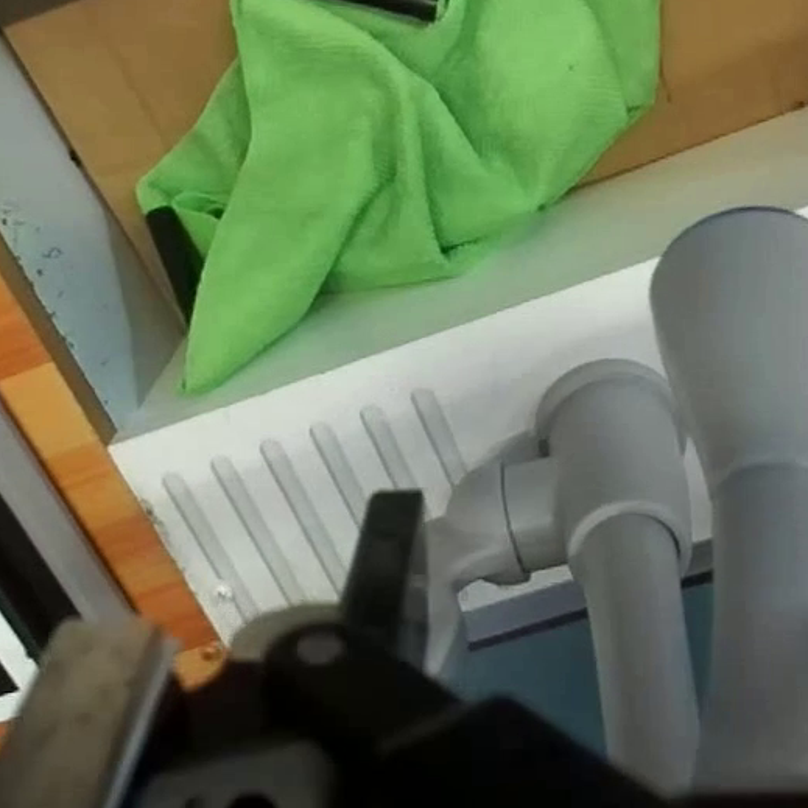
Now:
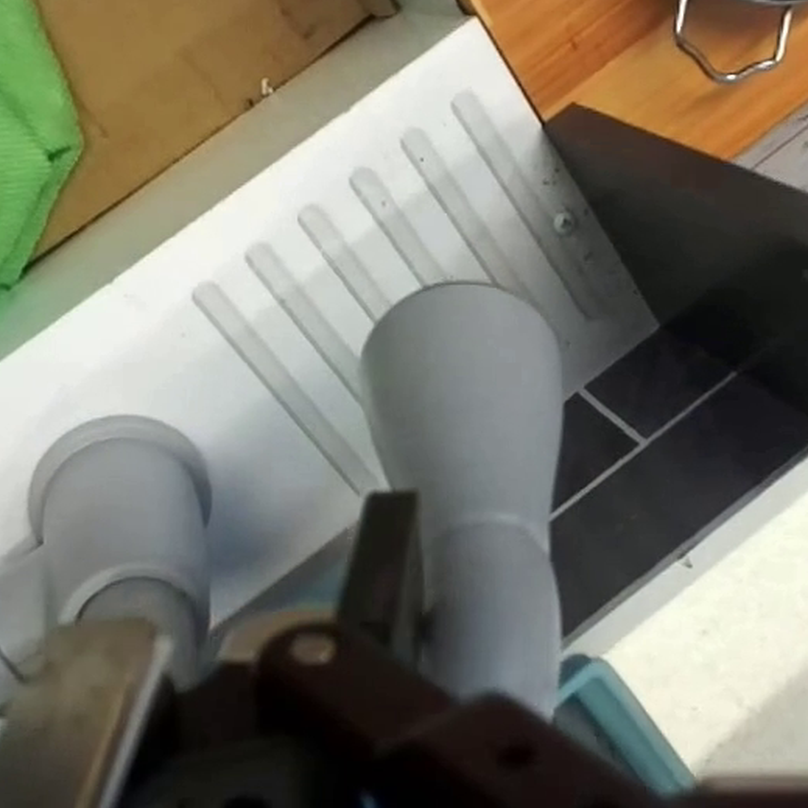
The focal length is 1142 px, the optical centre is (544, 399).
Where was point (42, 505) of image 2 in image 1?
[553, 418]
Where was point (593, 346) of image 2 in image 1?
out of view
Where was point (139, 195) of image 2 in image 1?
[679, 160]
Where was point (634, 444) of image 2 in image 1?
out of view
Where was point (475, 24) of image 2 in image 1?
out of view
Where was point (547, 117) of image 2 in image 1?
out of view
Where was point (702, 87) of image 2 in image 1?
out of view
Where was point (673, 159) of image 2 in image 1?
out of view
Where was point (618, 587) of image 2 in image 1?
out of view
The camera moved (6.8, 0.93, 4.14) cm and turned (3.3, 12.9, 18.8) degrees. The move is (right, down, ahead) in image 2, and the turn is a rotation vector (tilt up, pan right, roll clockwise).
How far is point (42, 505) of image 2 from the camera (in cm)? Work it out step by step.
Same point in image 1: (553, 418)
Lens distortion: small
Corrected for the turn = (553, 418) rotated by (-3.3, -12.9, -18.8) degrees = (313, 523)
Disparity in x = 313 - 42 = 271 px
Pixels from centre = 313 - 544 = -231 px
Depth = (focal length * move right - pixels from centre * move ahead) / disparity = (1142 * 6.8 - (-231) * 4.14) / 271 = (7765.6 - (-956.34)) / 271 = 8721.94 / 271 = 32.2 cm
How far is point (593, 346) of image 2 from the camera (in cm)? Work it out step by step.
Same point in image 1: out of view, so can't triangulate
Estimated depth ≈ 36.8 cm
